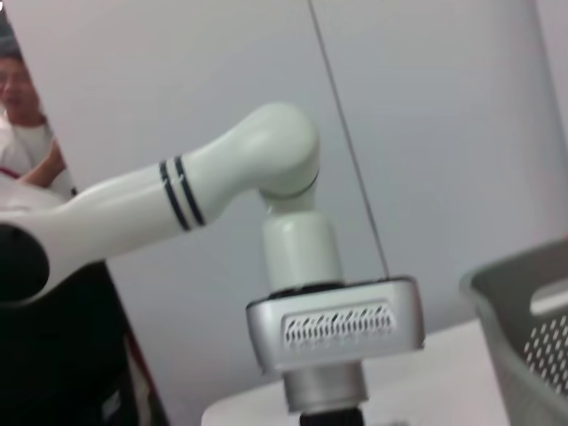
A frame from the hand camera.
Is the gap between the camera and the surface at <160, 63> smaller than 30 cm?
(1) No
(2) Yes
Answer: (1) No
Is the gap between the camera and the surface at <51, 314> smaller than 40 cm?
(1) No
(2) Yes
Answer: (1) No
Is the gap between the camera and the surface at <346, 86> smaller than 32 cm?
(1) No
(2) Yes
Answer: (1) No
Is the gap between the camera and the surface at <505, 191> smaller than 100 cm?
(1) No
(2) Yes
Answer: (2) Yes
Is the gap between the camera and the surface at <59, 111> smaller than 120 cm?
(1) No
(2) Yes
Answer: (2) Yes
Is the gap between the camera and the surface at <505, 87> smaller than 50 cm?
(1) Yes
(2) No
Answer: (2) No
